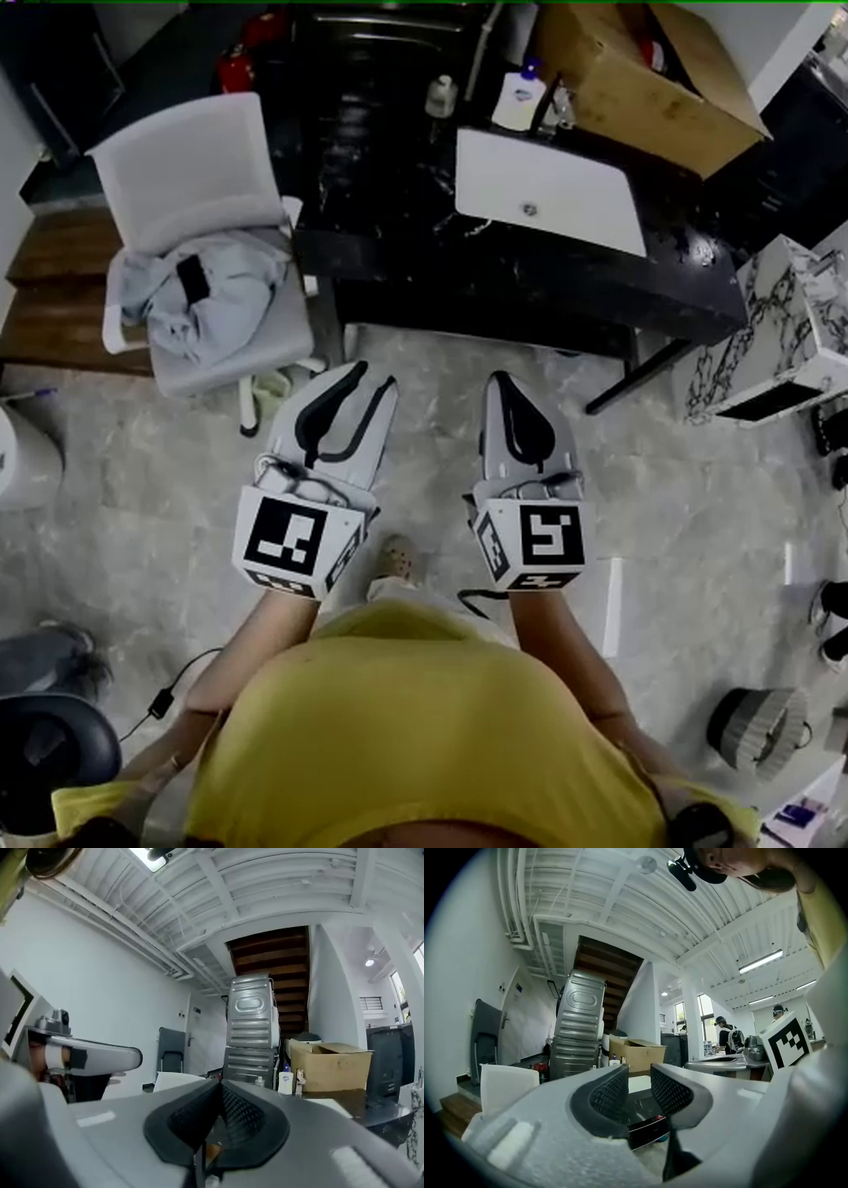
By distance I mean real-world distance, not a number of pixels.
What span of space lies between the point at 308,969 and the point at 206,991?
2.409 meters

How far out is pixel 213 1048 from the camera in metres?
3.635

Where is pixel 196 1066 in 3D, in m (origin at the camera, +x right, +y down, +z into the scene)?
(-0.410, 1.268, 2.954)

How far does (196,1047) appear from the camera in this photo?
3017 millimetres

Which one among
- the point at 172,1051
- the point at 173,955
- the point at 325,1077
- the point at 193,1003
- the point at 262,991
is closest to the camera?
the point at 325,1077

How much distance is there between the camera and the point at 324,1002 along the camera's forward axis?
1.280 metres

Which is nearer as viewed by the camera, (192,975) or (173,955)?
(173,955)

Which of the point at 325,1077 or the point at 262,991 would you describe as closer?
the point at 325,1077

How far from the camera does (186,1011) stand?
2813mm

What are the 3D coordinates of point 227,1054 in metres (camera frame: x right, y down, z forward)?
(0.159, 0.390, 1.207)

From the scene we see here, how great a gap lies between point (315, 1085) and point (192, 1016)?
8.891 feet

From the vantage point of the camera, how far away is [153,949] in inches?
68.44

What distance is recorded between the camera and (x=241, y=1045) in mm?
1158

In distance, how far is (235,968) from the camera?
6.461 ft

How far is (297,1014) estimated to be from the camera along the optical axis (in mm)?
2187

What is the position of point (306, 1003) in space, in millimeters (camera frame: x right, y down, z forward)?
(1756, -283, 1851)

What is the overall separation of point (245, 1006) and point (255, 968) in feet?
3.602

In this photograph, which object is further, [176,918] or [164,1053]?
[164,1053]

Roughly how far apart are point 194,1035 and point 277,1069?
2289 mm

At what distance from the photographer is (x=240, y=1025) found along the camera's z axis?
1.220 metres

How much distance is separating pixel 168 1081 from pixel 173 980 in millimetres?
2135

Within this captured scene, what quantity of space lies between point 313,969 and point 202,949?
1.969 meters

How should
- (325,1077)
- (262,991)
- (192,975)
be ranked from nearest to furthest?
(325,1077), (262,991), (192,975)
